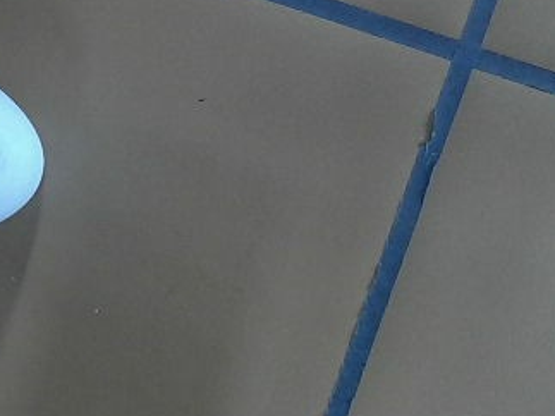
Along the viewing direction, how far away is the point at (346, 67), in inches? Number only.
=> 14.6
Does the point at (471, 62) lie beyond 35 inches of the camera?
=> no
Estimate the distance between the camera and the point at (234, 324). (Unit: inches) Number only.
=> 14.6
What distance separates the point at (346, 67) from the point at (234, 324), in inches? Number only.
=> 5.1
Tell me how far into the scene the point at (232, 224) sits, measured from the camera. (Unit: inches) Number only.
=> 14.7
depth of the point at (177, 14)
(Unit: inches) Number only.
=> 14.8
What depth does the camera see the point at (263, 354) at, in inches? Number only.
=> 14.6
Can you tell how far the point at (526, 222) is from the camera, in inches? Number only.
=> 14.5
